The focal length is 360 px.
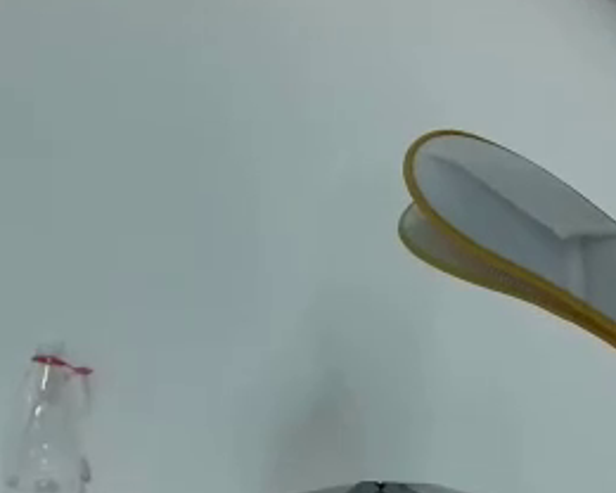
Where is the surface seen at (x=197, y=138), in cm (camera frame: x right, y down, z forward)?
(-15.7, -15.4, 51.2)

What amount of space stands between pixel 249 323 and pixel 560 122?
79.6 cm

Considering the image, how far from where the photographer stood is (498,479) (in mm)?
437

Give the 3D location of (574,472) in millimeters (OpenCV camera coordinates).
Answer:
(482, 408, 458)

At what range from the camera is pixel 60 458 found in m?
0.334

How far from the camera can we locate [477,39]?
70.9cm

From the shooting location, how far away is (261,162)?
1.701 ft

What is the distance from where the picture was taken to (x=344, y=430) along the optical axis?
16.95 inches

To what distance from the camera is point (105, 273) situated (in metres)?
0.437

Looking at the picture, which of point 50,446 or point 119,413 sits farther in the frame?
point 119,413

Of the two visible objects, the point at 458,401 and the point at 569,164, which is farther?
the point at 569,164

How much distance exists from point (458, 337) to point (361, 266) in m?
0.187

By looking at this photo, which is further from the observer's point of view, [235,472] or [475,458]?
[475,458]

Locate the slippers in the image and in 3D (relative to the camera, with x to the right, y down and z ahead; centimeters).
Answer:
[543, 238], at (15.4, -1.0, 20.7)

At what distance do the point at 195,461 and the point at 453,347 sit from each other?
39.3cm

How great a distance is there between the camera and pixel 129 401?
1.308ft

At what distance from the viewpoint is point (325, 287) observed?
483 mm

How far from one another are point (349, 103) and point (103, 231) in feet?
1.345
